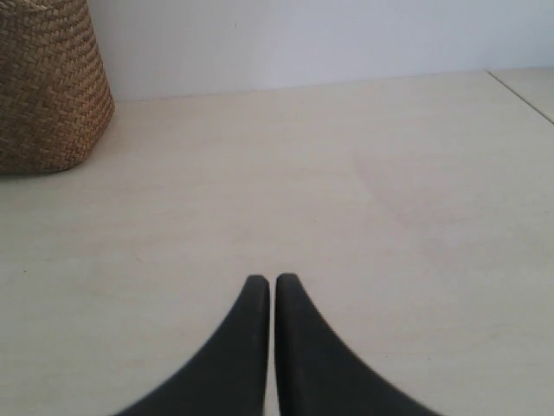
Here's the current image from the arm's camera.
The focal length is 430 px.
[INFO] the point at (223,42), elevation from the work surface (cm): 8
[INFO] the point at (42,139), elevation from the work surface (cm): 5
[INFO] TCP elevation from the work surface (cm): 17
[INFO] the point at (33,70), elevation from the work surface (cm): 13
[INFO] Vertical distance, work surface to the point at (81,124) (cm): 5
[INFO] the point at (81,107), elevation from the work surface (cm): 7
